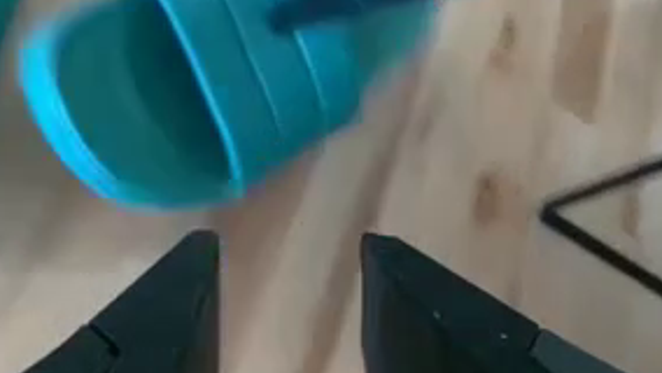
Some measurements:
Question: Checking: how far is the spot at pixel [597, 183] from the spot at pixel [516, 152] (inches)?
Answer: roughly 2.5 in

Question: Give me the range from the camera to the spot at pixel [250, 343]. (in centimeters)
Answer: Depth: 36.9 cm.

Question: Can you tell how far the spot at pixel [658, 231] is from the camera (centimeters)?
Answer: The camera is 53.9 cm from the spot at pixel [658, 231].

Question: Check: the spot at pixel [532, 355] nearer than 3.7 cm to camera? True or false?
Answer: False

